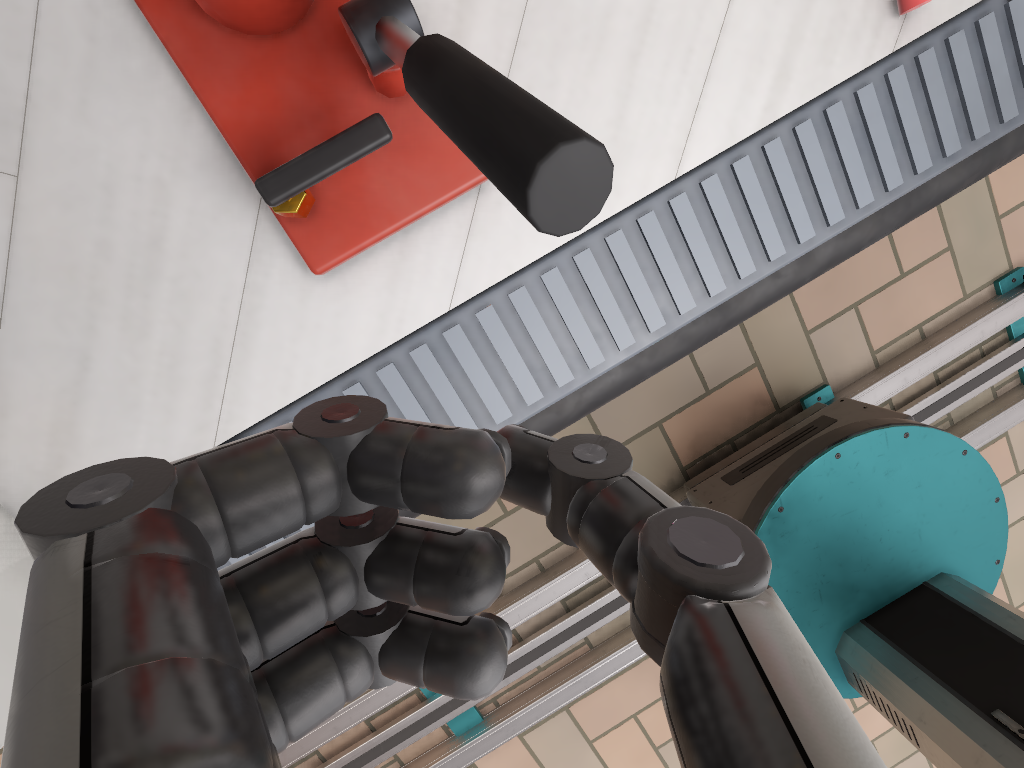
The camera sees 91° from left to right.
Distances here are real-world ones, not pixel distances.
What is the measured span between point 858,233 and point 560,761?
3.548ft

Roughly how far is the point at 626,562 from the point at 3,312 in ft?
1.19

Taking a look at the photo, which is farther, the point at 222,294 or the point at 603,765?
the point at 603,765

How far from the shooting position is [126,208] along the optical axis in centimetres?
27.9

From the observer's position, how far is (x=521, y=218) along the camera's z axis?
1.027 ft

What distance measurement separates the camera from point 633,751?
104.2cm

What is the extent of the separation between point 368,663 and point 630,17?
35.2cm

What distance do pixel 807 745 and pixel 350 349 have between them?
0.29m

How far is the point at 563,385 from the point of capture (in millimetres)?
341

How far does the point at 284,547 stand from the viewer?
0.298ft

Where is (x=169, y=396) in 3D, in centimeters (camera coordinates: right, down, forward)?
(-20.4, 0.7, 30.1)

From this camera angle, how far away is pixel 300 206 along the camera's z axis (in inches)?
10.27

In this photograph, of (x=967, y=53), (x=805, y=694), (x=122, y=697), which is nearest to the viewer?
(x=122, y=697)

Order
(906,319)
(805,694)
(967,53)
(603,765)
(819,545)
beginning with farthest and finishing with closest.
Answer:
1. (603,765)
2. (906,319)
3. (819,545)
4. (967,53)
5. (805,694)

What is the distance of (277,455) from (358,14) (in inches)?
8.36

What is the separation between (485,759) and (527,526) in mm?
492

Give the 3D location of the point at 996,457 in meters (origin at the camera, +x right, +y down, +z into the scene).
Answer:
(0.996, 0.151, 1.041)

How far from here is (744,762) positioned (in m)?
0.06

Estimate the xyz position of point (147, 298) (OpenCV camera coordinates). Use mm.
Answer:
(-208, -49, 289)

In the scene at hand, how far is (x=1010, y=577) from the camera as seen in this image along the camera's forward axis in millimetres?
1113

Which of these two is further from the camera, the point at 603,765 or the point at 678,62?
the point at 603,765

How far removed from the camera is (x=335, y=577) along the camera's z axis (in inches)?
3.54

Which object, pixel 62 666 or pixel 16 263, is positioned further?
pixel 16 263
